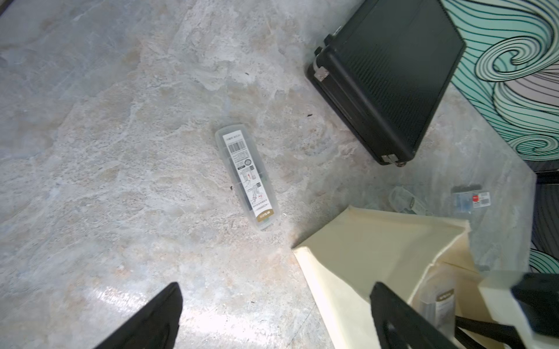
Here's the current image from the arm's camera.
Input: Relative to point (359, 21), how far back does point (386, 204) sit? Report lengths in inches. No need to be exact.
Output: 3 inches
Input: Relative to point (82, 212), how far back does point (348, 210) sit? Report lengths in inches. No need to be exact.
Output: 4 inches
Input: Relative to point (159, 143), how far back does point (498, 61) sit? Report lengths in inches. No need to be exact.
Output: 8 inches
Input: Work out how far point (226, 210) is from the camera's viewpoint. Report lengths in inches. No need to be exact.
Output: 10 inches
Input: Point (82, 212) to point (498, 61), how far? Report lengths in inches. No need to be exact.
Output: 32 inches
